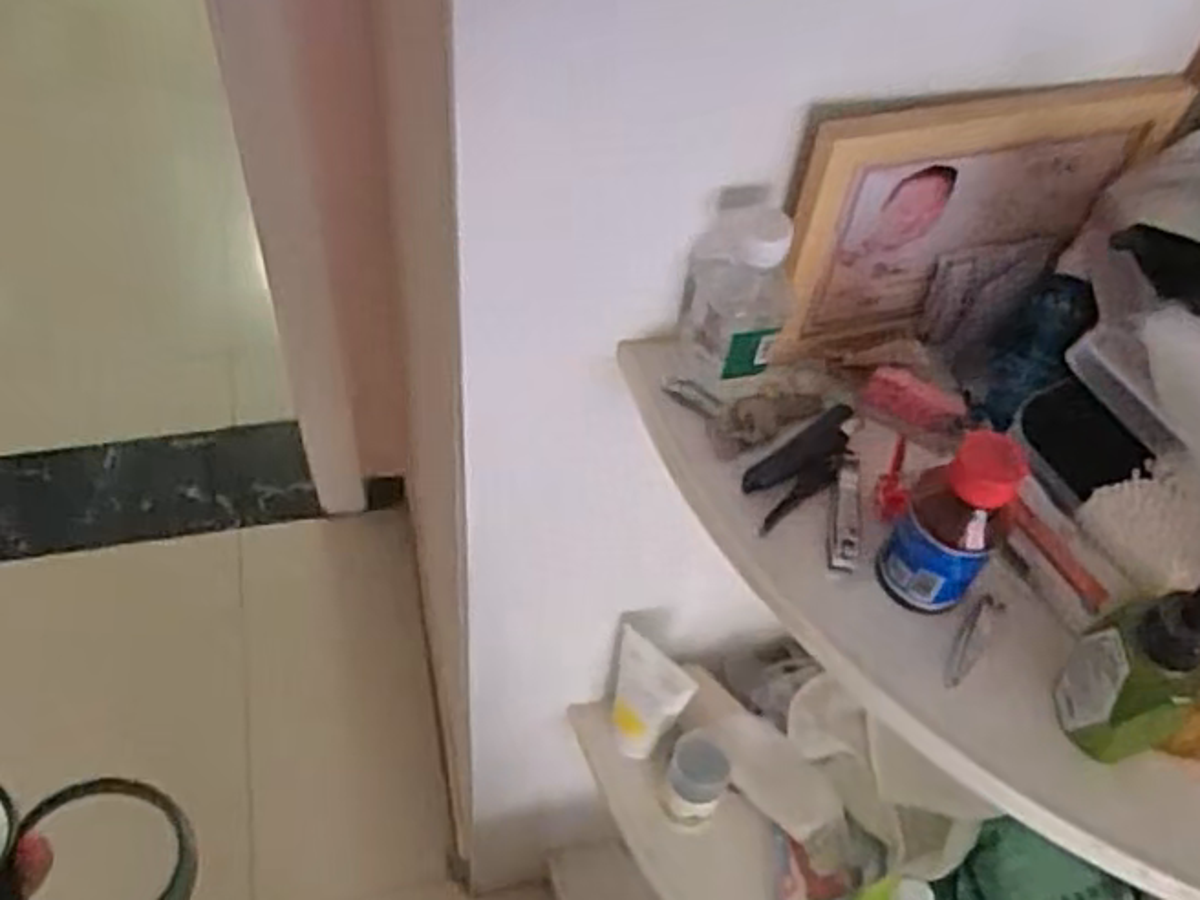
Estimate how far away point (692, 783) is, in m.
0.849
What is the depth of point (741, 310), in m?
0.526
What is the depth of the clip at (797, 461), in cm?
54.8
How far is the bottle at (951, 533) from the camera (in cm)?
47.5
